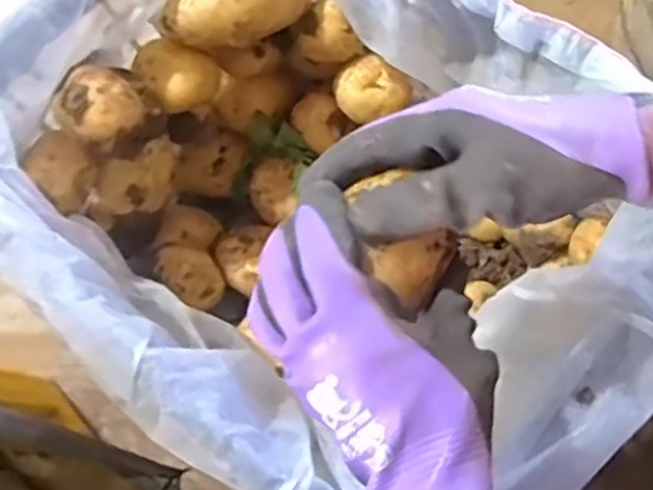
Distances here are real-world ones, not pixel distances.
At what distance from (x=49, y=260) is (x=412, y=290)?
10.51 inches

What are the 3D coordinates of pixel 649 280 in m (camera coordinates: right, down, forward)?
(0.191, 0.021, 0.413)

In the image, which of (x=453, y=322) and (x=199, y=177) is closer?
(x=453, y=322)

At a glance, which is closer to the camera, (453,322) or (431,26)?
(453,322)

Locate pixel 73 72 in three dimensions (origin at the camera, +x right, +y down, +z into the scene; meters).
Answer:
(-0.187, -0.133, 0.582)

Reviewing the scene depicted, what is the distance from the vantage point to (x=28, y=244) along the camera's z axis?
0.493 meters

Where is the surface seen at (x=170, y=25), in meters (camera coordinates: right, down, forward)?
(-0.121, -0.178, 0.601)

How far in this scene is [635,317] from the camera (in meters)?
0.410

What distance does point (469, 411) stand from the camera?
0.301 m

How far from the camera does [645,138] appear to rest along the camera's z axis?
11.42 inches

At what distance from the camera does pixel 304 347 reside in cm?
30.7

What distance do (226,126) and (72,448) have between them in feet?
1.066

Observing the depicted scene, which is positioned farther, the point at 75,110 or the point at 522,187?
the point at 75,110

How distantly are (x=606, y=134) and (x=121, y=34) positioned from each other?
16.69 inches

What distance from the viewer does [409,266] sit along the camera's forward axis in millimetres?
320

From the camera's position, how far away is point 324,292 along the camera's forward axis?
303 millimetres

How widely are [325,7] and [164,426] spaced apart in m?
0.369

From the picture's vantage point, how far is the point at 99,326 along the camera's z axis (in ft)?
1.531

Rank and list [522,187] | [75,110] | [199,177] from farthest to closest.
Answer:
[199,177] > [75,110] > [522,187]

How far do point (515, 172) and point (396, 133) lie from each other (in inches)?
2.28

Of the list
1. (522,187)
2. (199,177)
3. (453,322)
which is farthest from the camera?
(199,177)

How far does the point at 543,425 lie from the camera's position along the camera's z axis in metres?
0.411

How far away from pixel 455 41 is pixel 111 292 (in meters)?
0.314
